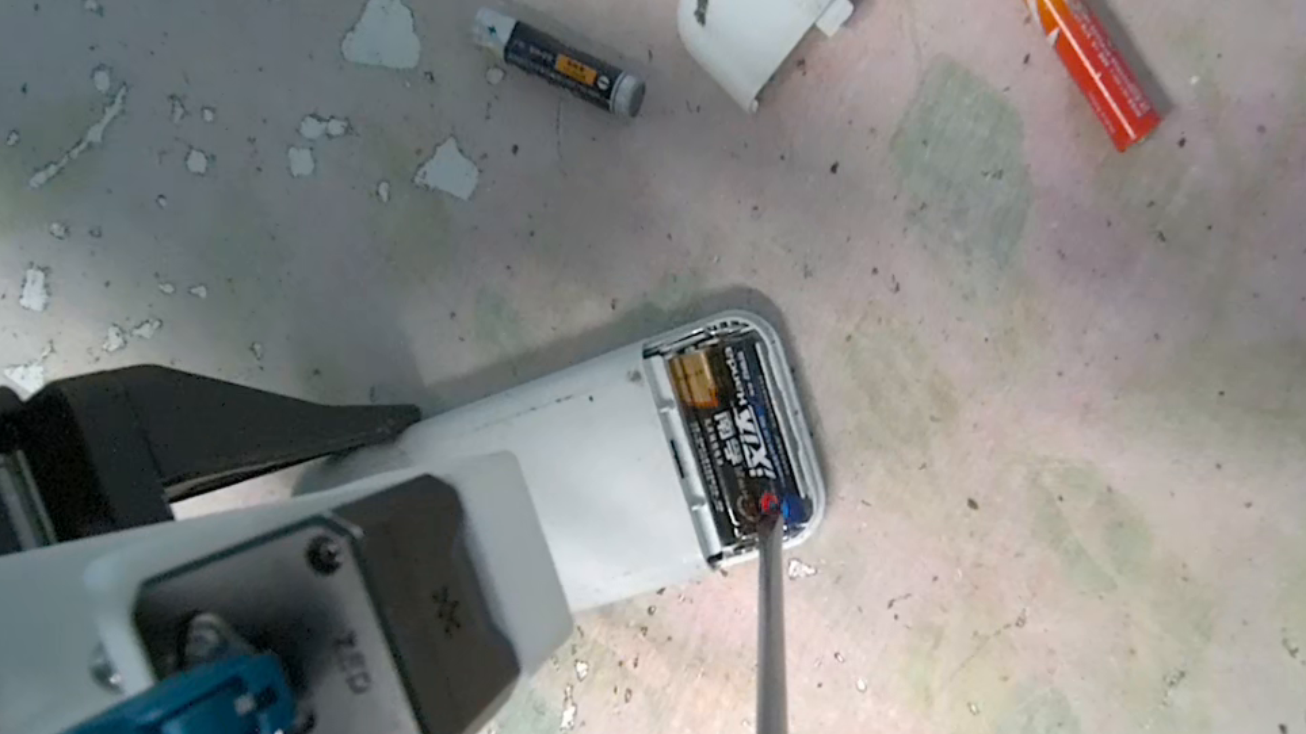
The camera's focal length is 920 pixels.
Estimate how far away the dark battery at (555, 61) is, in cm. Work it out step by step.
Physical size: about 4.4 cm
Opposite edges: (476, 23), (641, 103)
Size in the image = sqrt((641 - 476)^2 + (103 - 23)^2) = 183 px
Distance from the camera = focal length * physical size / size in the image = 920 * 4.4 / 183 = 22.1 cm
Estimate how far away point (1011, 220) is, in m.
0.210
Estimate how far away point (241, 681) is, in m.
0.098
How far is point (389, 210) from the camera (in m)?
0.237
